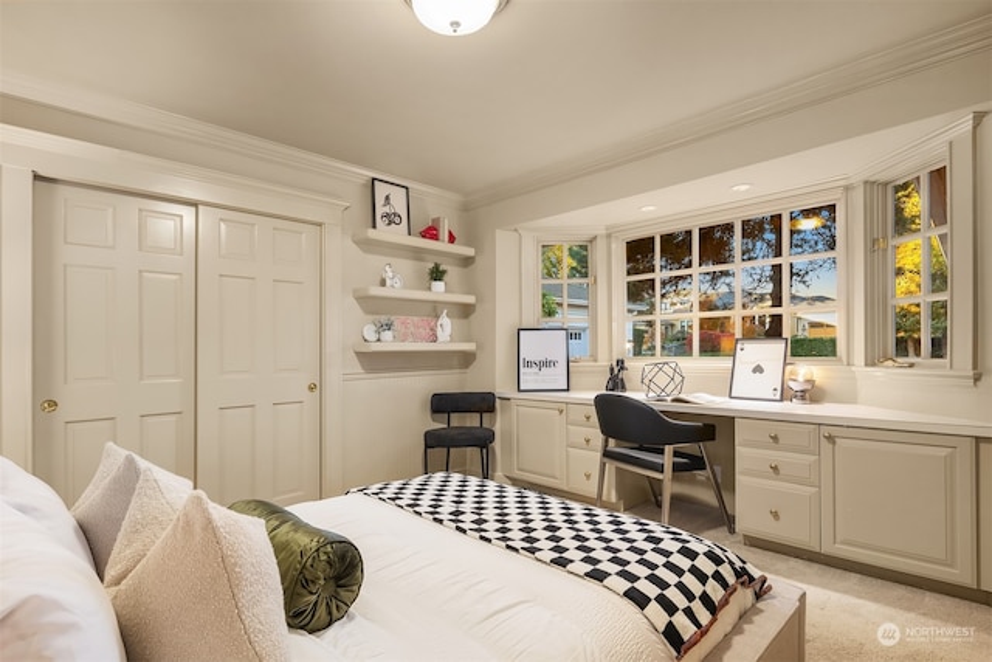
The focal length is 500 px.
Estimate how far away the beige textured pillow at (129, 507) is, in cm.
111.1
